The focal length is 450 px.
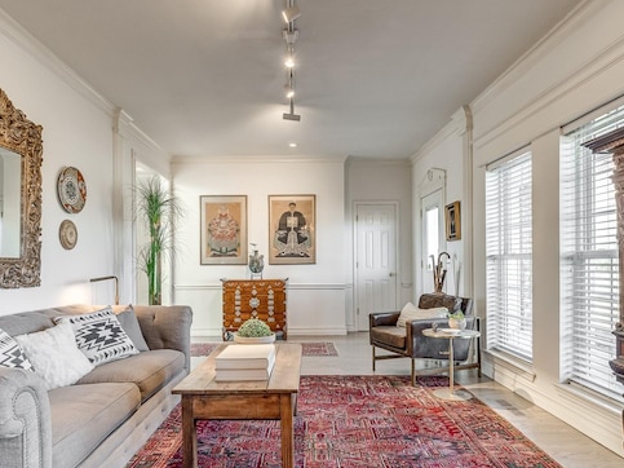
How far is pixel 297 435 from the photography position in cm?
290

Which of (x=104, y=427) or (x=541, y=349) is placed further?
(x=541, y=349)

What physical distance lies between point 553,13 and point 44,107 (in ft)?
12.4

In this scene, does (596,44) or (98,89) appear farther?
(98,89)

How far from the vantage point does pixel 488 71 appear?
163 inches

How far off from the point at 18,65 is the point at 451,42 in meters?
3.17

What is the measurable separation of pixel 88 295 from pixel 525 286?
394cm

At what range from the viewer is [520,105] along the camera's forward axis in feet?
12.9

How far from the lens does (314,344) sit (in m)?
6.33

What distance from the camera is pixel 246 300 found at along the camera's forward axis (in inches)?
257

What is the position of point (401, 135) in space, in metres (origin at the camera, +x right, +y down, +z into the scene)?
(1.18, -1.30, 6.19)

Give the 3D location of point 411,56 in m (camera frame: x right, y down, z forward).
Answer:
(0.80, -1.42, 3.79)

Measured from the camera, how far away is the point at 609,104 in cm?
288

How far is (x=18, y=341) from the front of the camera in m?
2.45

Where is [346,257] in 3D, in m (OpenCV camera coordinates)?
(0.58, 0.41, 7.58)

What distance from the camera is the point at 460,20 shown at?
3.24 m

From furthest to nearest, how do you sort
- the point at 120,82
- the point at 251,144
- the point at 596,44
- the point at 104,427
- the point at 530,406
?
the point at 251,144 > the point at 120,82 > the point at 530,406 > the point at 596,44 > the point at 104,427

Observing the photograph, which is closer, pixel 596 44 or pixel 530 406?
pixel 596 44

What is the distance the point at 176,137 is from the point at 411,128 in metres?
3.08

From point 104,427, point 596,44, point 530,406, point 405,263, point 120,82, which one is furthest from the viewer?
point 405,263

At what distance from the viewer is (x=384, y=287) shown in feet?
25.1

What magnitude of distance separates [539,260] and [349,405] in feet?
6.13

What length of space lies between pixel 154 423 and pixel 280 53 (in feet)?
9.56
